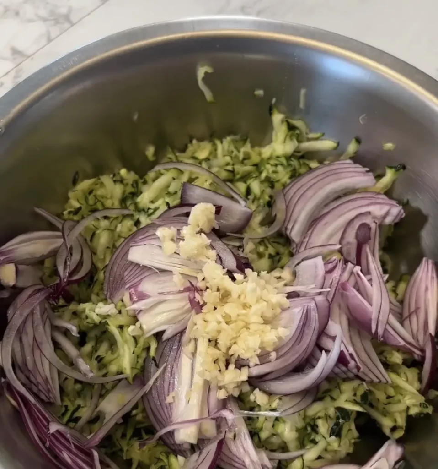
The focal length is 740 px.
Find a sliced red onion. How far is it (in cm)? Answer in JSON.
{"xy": [164, 390], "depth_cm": 36.8}
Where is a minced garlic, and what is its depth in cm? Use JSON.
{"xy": [228, 310], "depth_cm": 35.9}
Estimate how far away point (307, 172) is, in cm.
42.1
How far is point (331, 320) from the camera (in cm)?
37.7
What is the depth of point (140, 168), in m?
0.451
